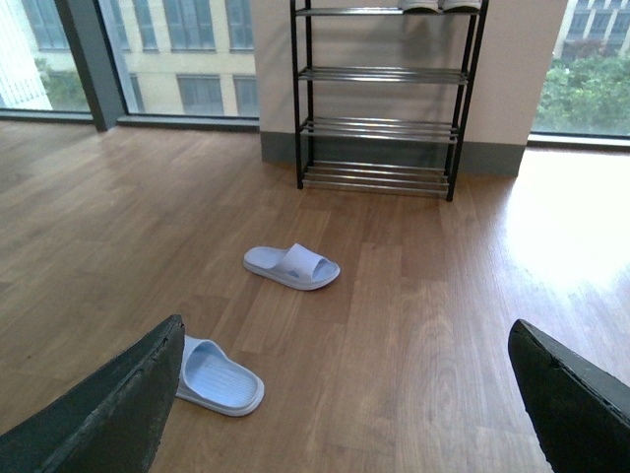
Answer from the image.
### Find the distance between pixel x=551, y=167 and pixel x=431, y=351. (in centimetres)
113.9

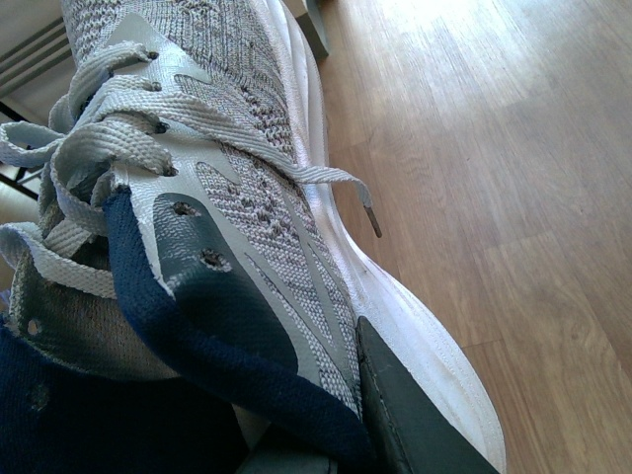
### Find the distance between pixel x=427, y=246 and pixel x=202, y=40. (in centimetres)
52.5

